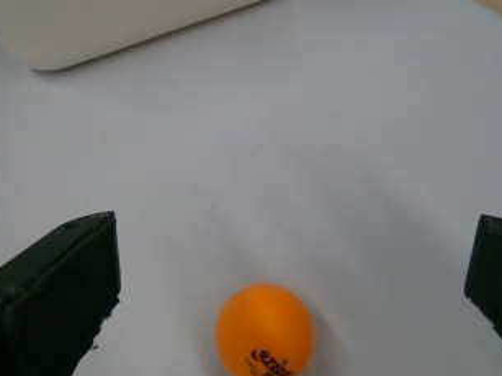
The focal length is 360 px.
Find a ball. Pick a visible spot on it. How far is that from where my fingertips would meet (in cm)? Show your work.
Where the fingertips would meet: pixel (284, 223), depth ≈ 11.2 cm
Ball: pixel (264, 335), depth ≈ 12.5 cm
Forward = object depth − fingertip depth = 12.5 − 11.2 = 1.3 cm
Right of the fingertips ≈ -0.6 cm
Down from the fingertips ≈ 4.1 cm
Distance = √(forward² + right² + down²) = √(1.3² + (-0.6)² + 4.1²) = 4.3 cm
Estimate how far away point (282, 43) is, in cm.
27.8
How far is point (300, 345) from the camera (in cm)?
12.9
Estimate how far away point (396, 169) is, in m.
0.20
